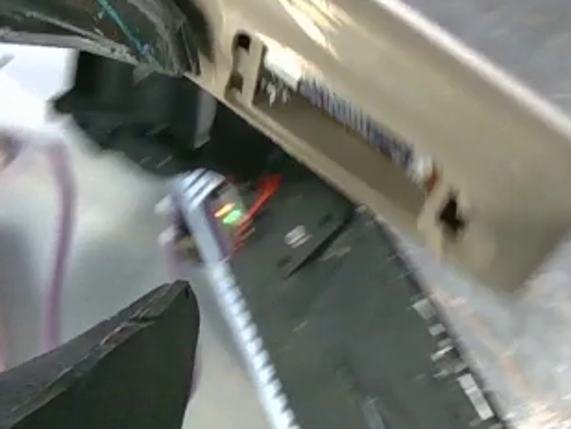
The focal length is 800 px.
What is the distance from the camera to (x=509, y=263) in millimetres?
155

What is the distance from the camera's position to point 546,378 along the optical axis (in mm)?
384

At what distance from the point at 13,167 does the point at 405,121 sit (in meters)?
0.718

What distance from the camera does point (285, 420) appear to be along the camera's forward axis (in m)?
0.494

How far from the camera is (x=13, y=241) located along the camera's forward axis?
30.52 inches

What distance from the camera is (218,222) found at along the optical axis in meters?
0.578

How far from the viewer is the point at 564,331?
38.2 centimetres

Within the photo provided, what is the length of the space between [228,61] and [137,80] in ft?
0.974

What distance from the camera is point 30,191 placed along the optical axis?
2.546 ft

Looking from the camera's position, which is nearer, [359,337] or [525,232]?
[525,232]

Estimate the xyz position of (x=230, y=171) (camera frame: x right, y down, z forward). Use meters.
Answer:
(-0.033, -0.028, 0.523)

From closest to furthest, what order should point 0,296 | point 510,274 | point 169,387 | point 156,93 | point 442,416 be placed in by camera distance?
1. point 169,387
2. point 510,274
3. point 442,416
4. point 156,93
5. point 0,296

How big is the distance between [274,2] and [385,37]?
0.023m

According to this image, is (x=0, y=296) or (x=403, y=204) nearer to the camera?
(x=403, y=204)

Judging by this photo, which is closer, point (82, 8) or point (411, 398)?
point (82, 8)

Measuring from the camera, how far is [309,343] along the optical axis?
0.493 meters

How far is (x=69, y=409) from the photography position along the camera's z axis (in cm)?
9.8

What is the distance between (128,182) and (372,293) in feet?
0.911

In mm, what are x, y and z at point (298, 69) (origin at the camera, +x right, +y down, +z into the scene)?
(3, -28, 156)

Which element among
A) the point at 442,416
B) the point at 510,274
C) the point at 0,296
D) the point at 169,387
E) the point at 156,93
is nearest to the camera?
the point at 169,387

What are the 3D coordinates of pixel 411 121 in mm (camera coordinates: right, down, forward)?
(24, -17, 146)

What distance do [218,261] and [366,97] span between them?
428 mm

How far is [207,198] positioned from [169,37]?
431 millimetres
